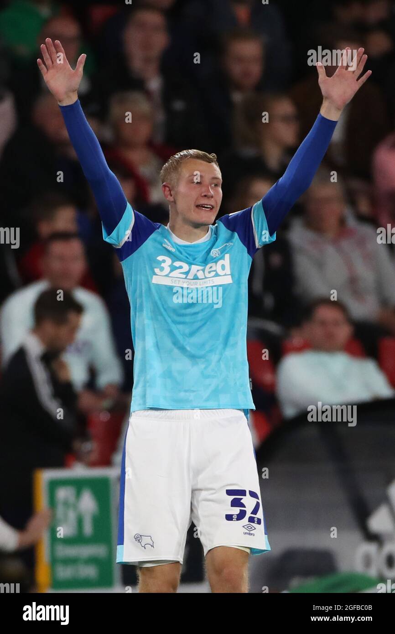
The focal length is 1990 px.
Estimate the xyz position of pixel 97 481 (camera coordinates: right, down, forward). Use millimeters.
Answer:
(-659, 1087, 13164)

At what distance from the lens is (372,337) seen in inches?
583

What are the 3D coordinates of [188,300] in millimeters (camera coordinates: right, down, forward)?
(-34, -64, 7598)

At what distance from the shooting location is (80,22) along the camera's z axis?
1703cm

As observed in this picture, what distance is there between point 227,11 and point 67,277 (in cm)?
400

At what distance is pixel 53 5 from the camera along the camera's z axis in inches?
667

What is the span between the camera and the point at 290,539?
44.2ft

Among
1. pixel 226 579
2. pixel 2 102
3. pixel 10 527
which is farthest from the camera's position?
pixel 2 102

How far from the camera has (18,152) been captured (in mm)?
15195

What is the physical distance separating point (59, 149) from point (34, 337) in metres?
2.27

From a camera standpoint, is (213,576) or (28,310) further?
(28,310)

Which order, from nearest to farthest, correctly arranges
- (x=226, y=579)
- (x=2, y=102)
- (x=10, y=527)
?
1. (x=226, y=579)
2. (x=10, y=527)
3. (x=2, y=102)

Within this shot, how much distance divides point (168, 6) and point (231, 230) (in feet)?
31.5

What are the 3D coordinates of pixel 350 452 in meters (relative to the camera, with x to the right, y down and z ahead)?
(1.07, 0.94, 13.86)

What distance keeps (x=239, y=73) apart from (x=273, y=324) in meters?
3.18

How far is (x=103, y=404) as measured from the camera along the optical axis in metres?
13.7

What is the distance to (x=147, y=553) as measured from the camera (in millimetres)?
7273

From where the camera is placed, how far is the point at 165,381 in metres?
7.49

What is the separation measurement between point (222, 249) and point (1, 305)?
21.0ft

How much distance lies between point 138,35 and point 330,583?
542 cm

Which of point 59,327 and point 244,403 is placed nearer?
point 244,403

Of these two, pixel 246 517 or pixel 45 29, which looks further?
pixel 45 29

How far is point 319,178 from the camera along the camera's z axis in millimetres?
15922
